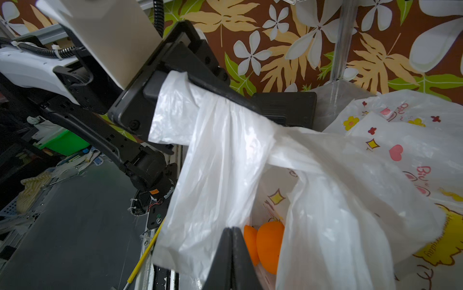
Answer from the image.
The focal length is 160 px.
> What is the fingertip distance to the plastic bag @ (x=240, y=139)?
Roughly 5.4 cm
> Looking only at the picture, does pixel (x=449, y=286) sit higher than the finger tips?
No
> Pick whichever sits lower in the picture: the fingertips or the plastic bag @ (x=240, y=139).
The fingertips
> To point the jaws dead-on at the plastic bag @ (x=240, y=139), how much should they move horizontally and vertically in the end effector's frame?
0.5 cm right, 4.7 cm up
